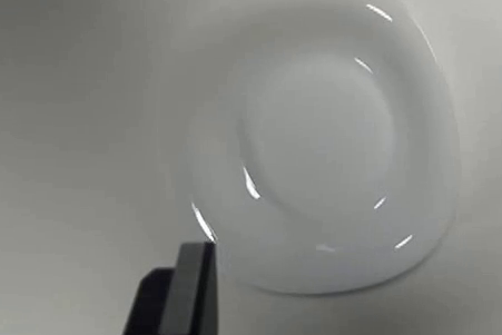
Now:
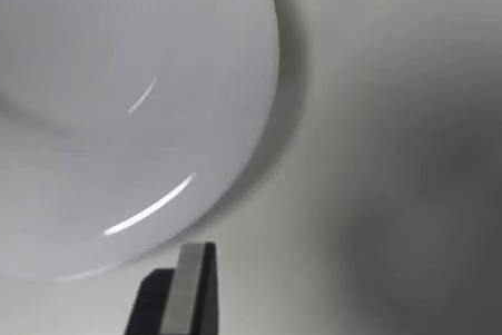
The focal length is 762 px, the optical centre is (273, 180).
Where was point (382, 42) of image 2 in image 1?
[493, 234]
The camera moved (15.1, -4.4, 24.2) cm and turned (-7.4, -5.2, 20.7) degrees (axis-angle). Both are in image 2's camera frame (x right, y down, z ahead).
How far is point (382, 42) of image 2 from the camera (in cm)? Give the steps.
In image 1: (493, 234)
Lens distortion: small
Corrected for the turn = (493, 234) rotated by (7.4, 5.2, -20.7) degrees = (558, 41)
Shift in x = 558 − 382 = 176 px
Pixels from centre = 558 − 273 = 285 px
Depth = (focal length × move right − pixels from centre × move ahead) / shift = (762 × 15.1 − 285 × 24.2) / 176 = (11506.2 − 6897) / 176 = 4609.2 / 176 = 26.2 cm
